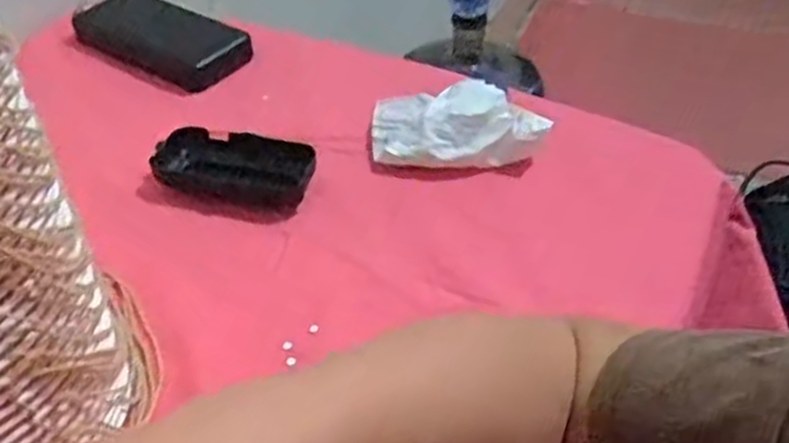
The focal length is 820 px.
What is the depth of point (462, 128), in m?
0.591
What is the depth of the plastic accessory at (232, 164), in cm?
57.0
